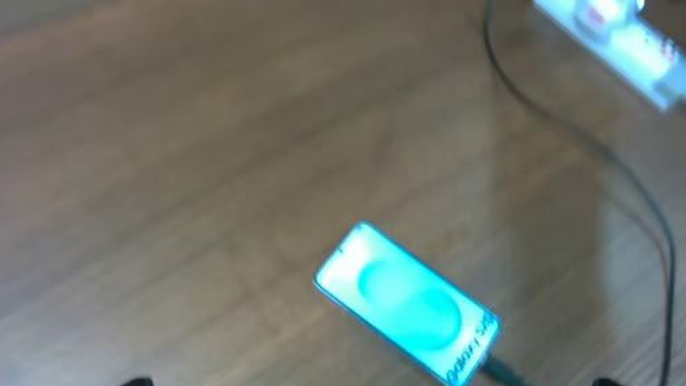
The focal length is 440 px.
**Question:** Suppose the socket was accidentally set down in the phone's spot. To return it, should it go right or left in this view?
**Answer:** Right.

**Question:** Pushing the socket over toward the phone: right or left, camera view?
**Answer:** Left.

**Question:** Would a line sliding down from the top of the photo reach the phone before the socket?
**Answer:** No.

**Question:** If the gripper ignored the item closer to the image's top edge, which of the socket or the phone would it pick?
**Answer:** The phone.

